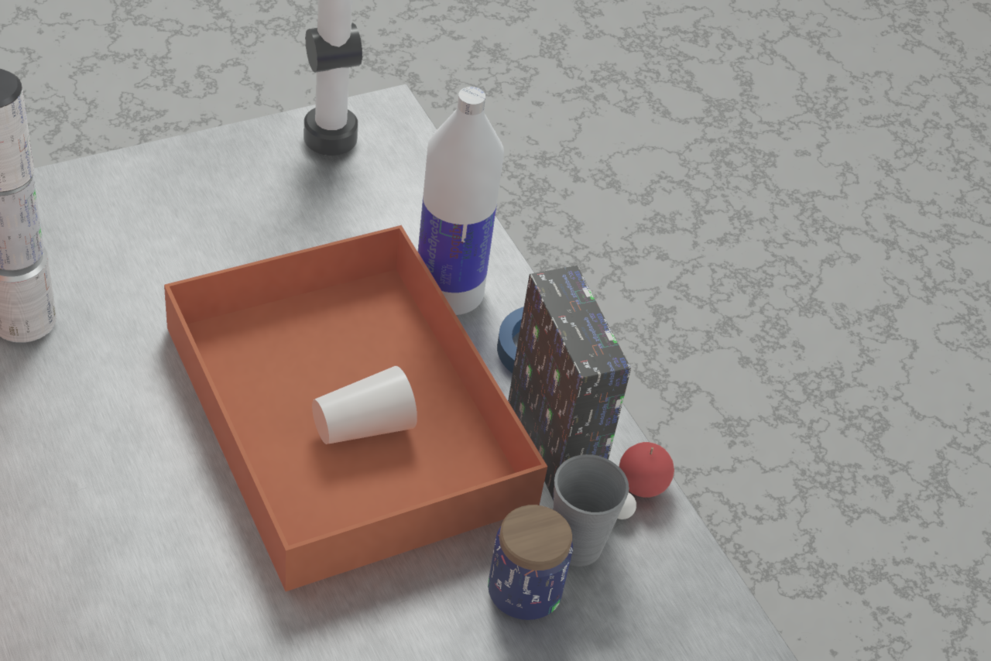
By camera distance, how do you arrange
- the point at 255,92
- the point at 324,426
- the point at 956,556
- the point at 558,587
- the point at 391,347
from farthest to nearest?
the point at 255,92, the point at 956,556, the point at 391,347, the point at 324,426, the point at 558,587

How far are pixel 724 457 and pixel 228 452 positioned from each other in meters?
1.207

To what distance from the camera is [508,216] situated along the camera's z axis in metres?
3.114

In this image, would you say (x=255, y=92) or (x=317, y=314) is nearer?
(x=317, y=314)

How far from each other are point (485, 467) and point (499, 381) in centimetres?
13.5

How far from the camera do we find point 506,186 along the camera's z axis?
3.173m

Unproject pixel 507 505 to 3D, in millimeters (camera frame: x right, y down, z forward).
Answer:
(13, 192, 1762)

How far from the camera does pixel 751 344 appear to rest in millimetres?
2948

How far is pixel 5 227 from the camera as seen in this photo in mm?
1753

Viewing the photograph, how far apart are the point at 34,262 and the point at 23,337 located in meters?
0.108

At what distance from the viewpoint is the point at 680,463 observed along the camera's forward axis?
2.742m

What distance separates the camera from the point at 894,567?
2639mm

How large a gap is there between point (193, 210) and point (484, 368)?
48.2 centimetres

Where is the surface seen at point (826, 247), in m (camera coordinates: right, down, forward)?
(0.648, -0.163, 3.148)

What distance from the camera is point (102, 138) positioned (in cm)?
314.6

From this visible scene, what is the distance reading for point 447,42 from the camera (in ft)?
11.365

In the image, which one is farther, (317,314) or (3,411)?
(317,314)
